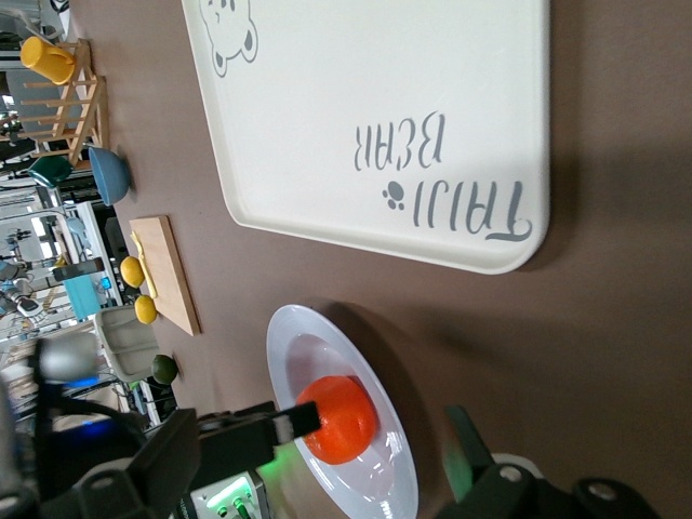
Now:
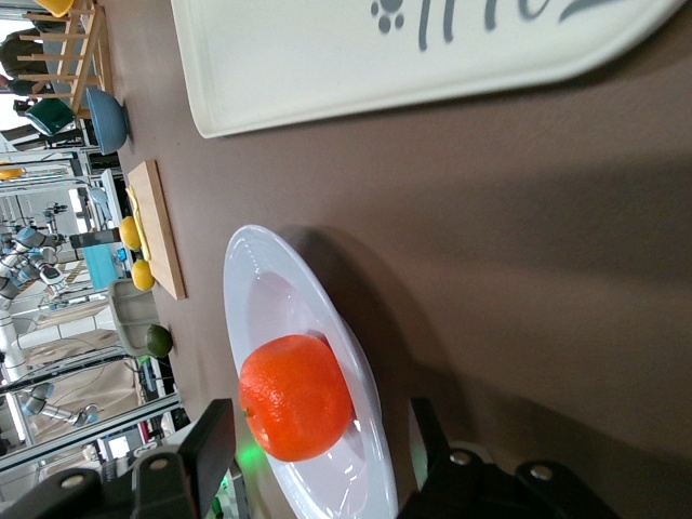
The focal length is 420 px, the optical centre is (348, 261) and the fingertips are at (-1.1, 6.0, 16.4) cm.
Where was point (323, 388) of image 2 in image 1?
[357, 413]
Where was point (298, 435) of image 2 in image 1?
[339, 444]
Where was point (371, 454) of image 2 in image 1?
[397, 455]
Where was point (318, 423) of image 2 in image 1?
[353, 436]
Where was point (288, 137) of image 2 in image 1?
[318, 245]
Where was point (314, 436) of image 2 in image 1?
[350, 445]
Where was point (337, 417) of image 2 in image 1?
[367, 433]
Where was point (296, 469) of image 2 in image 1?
[334, 470]
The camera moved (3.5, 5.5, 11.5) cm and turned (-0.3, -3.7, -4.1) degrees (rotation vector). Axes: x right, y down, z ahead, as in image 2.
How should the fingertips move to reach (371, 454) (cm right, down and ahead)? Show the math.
Same point in image 1: (397, 455)
Lens distortion: small
With the camera's turn undone = (397, 455) rotated by (0.3, 3.7, 4.1) degrees = (410, 458)
Disparity in x = 410 - 371 = 39 px
Pixels from centre = 410 - 348 = 62 px
Depth = (focal length × move right - pixels from centre × move ahead) / disparity = (420 × 3.5 - 62 × 11.5) / 39 = (1470 - 713) / 39 = 757 / 39 = 19.4 cm
Right of the camera = (x - centre x) × depth / focal length = (371 - 348) × 19.4 / 420 = 1.1 cm
Down from the camera = (y - centre y) × depth / focal length = (454 - 261) × 19.4 / 420 = 8.9 cm
Offset = (right, down, depth) - fingertips = (1.1, 8.9, 19.4) - (-1.1, 6.0, 16.4) = (2.2, 2.9, 3.0) cm
Would closing now pinch that exact spot? no
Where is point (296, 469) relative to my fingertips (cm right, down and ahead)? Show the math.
Same point in image 1: (334, 470)
Lens distortion: small
With the camera's turn undone = (334, 470) rotated by (0.3, 3.7, 4.1) degrees = (346, 466)
Disparity in x = 346 - 296 = 50 px
Pixels from centre = 346 - 348 = -2 px
Depth = (focal length × move right - pixels from centre × move ahead) / disparity = (420 × 3.5 - (-2) × 11.5) / 50 = (1470 - (-23)) / 50 = 1493 / 50 = 29.9 cm
Right of the camera = (x - centre x) × depth / focal length = (296 - 348) × 29.9 / 420 = -3.7 cm
Down from the camera = (y - centre y) × depth / focal length = (469 - 261) × 29.9 / 420 = 14.8 cm
Offset = (right, down, depth) - fingertips = (-3.7, 14.8, 29.9) - (-1.1, 6.0, 16.4) = (-2.6, 8.8, 13.5) cm
Would closing now pinch that exact spot? no
